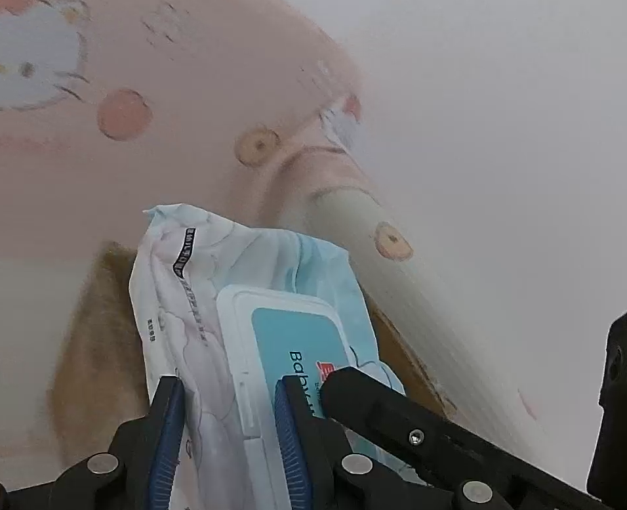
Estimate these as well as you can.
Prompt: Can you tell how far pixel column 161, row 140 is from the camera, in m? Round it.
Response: 0.49 m

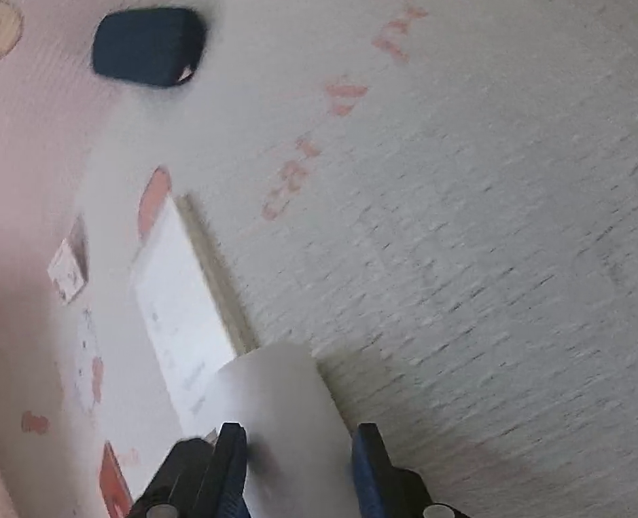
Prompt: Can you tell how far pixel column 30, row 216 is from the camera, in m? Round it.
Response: 0.44 m

